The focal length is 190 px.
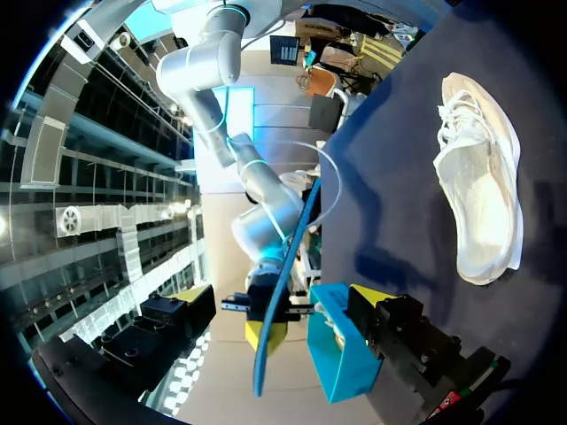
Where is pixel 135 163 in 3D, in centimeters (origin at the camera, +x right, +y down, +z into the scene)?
(-419.2, -153.1, 397.9)

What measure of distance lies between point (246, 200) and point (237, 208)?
0.155 meters

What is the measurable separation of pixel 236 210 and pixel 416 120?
2233mm

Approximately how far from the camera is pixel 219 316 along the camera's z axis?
2.281m

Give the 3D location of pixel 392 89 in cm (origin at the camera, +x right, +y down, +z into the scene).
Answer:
(27.8, -32.1, 33.0)

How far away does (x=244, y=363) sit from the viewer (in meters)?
1.656

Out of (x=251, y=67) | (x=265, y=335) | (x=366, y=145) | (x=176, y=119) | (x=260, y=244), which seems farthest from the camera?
(x=176, y=119)

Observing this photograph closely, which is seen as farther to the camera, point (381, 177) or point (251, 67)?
point (251, 67)

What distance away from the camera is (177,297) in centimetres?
7.7

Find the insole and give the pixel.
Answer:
[278,293]

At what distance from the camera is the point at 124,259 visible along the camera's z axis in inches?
131.66

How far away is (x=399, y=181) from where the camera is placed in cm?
37.6

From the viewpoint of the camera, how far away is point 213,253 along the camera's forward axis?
2.449 m

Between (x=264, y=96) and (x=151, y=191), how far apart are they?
4.844 meters

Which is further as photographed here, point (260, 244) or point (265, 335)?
point (260, 244)

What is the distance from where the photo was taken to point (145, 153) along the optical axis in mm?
3865

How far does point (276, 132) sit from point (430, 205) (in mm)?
1993

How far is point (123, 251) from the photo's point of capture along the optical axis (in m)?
3.339
